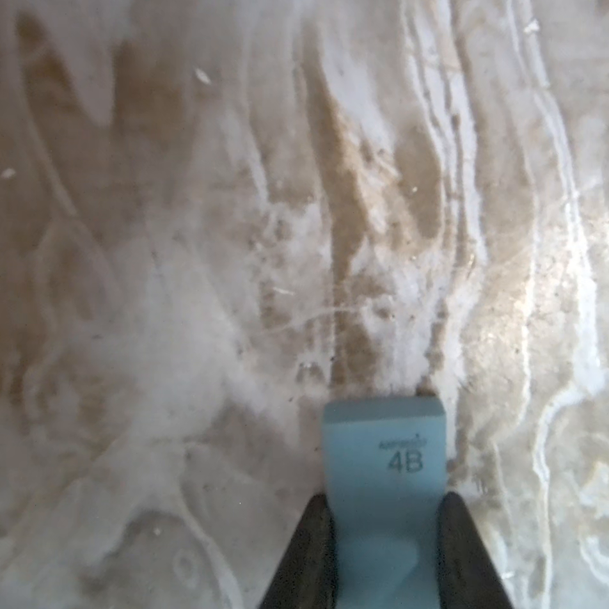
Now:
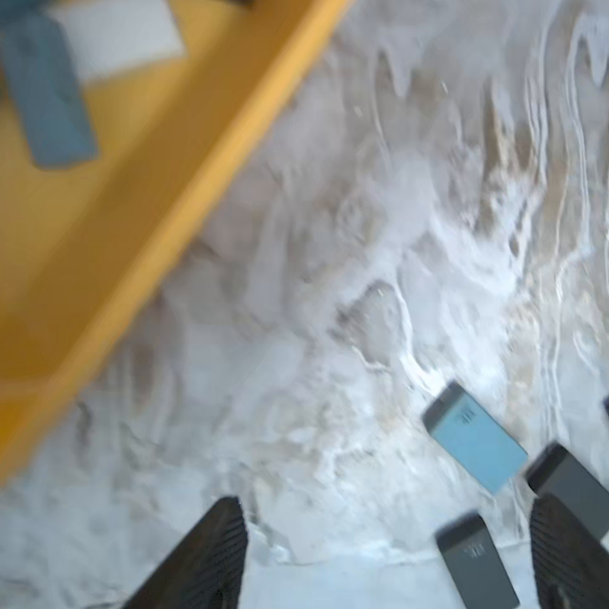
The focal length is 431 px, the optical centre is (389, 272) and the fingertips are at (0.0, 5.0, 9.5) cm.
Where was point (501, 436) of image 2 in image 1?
out of view
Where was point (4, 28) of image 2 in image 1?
out of view
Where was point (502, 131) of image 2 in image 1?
[363, 156]
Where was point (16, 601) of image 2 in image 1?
out of view
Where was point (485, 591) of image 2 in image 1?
out of view
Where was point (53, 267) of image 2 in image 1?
out of view
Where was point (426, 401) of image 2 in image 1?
out of view
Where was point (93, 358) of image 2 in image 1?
out of view
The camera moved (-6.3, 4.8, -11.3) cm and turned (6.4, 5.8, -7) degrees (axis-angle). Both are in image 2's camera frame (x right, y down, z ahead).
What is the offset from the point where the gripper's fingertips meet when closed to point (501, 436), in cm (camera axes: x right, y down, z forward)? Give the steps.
Match in image 1: out of view, so can't triangulate
Depth by eye ≈ 20.1 cm
Right of the camera ≈ 5.2 cm
Down from the camera ≈ 7.2 cm
Offset = (right, down, depth) − fingertips = (5.2, 7.2, 20.1) − (0.0, 5.0, 9.5) = (5.2, 2.2, 10.6) cm
Would the fingertips close on that exact spot? no
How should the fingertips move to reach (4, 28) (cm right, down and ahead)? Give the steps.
Match in image 1: out of view, so can't triangulate
Depth by eye ≈ 14.8 cm
Right of the camera ≈ -13.2 cm
Down from the camera ≈ -7.9 cm
Offset = (right, down, depth) − fingertips = (-13.2, -7.9, 14.8) − (0.0, 5.0, 9.5) = (-13.2, -12.9, 5.3) cm
Would the fingertips close on that exact spot? no
